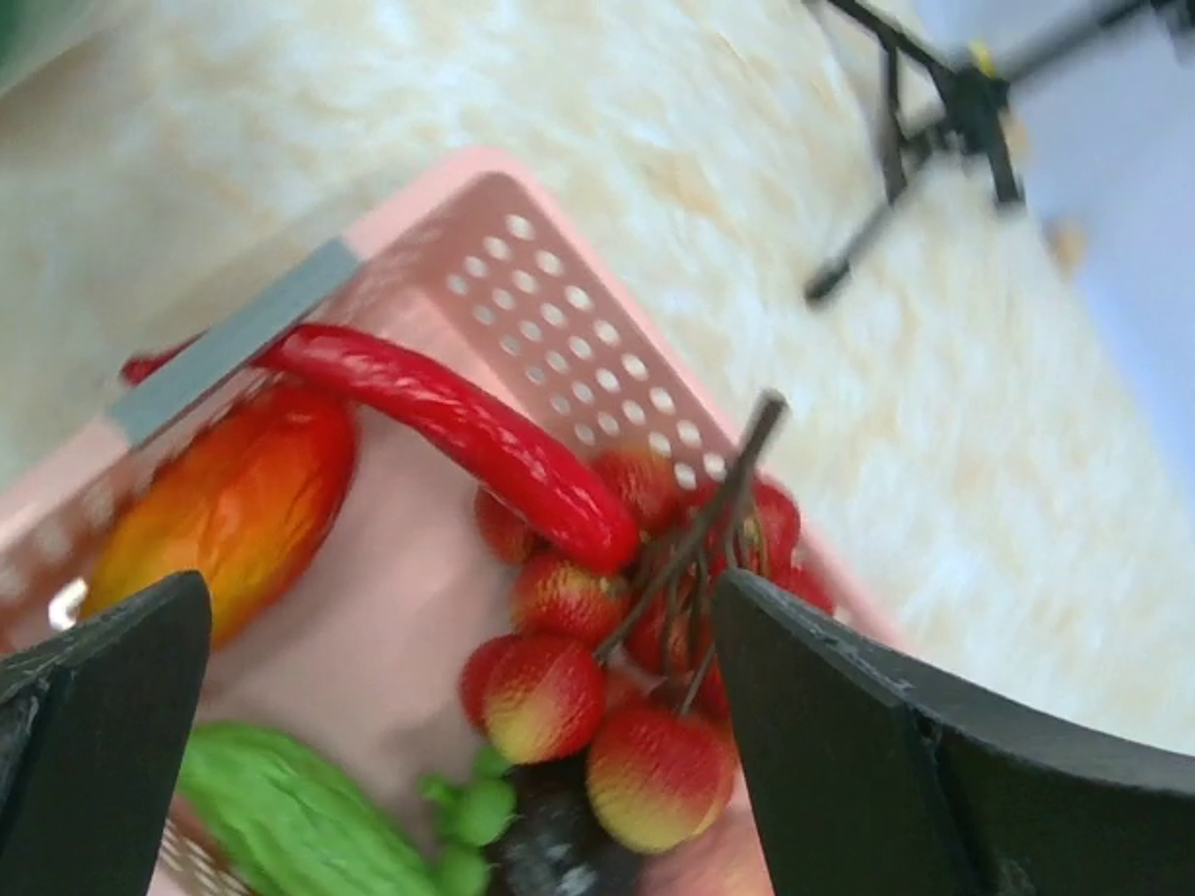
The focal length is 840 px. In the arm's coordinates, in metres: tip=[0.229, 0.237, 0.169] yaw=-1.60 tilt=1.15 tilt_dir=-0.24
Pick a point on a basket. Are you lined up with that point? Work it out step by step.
Basket: pixel (461, 273)
Going straight down, the gripper lands at: (267, 627)
Gap right in the picture ≈ 0.050 m
Gap up in the picture ≈ 0.123 m
Picture right, in the arm's axes = (cos(yaw), sin(yaw)) = (cos(-1.60), sin(-1.60)) = (-0.029, -1.000)
Picture up, in the arm's axes = (-sin(yaw), cos(yaw)) = (1.000, -0.029)
Move = gap right × picture right + gap up × picture up = 0.050 × (-0.029, -1.000) + 0.123 × (1.000, -0.029) = (0.122, -0.054) m
Goal = tip + move = (0.229, 0.237) + (0.122, -0.054) = (0.351, 0.183) m
Length of the move = √(0.122² + (-0.054)²) = 0.133 m
Lined up (within 0.02 m)? 0.133 ≥ 0.02, so no
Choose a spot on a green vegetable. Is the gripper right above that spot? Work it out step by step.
Green vegetable: pixel (319, 850)
Going straight down, the gripper lands at: (267, 627)
Gap right in the picture ≈ 0.010 m
Gap up in the picture ≈ -0.064 m
Picture right, in the arm's axes = (cos(yaw), sin(yaw)) = (cos(-1.60), sin(-1.60)) = (-0.029, -1.000)
Picture up, in the arm's axes = (-sin(yaw), cos(yaw)) = (1.000, -0.029)
Move = gap right × picture right + gap up × picture up = 0.010 × (-0.029, -1.000) + (-0.064) × (1.000, -0.029) = (-0.064, -0.008) m
Goal = tip + move = (0.229, 0.237) + (-0.064, -0.008) = (0.165, 0.229) m
Length of the move = √((-0.064)² + (-0.008)²) = 0.064 m
Lined up (within 0.02 m)? 0.064 ≥ 0.02, so no
